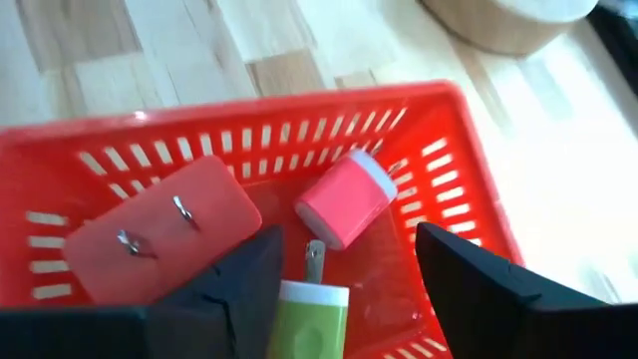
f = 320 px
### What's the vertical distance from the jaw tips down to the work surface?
48 mm

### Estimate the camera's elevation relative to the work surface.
152 mm

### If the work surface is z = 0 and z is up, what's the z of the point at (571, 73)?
0 mm

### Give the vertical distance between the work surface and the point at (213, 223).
56 mm

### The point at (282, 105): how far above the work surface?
53 mm

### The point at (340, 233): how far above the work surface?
26 mm

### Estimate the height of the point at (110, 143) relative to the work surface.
49 mm

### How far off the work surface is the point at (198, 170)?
56 mm

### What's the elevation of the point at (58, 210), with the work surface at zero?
40 mm

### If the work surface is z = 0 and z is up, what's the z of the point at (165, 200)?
56 mm

